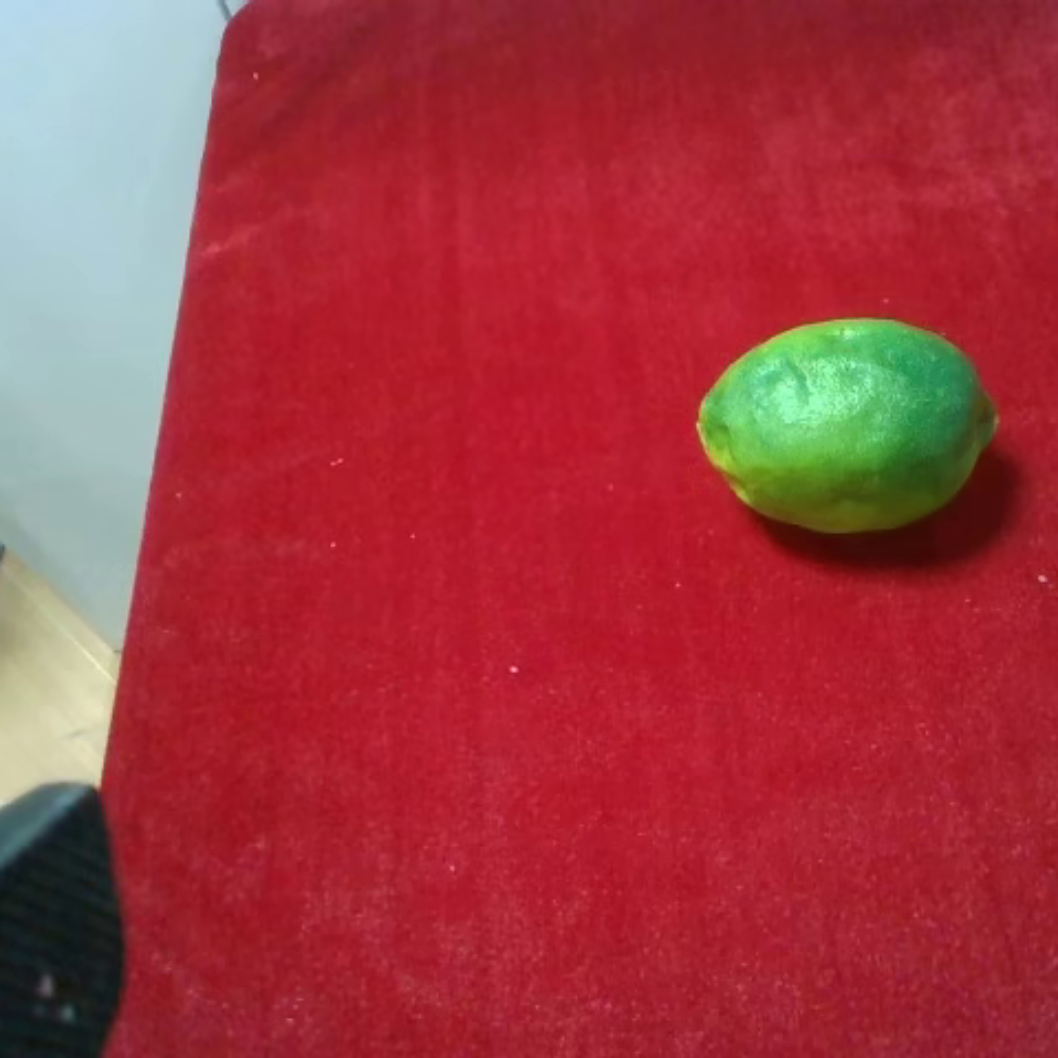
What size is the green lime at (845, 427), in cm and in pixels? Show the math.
Actual size ~ 7.8 cm
Edges: (730, 486), (970, 365)
Size in the image = sqrt((970 - 730)**2 + (486 - 365)**2) = 269 px
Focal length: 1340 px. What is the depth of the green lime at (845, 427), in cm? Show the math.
Distance from the camera = focal length * actual size / size in the image = 1340 * 7.8 / 269 = 38.9 cm
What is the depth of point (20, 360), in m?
0.77
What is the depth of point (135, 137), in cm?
66.9
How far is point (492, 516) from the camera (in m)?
0.45
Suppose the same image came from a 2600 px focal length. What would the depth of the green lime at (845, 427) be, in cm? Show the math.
Distance from the camera = focal length * actual size / size in the image = 2600 * 7.8 / 269 = 75.4 cm
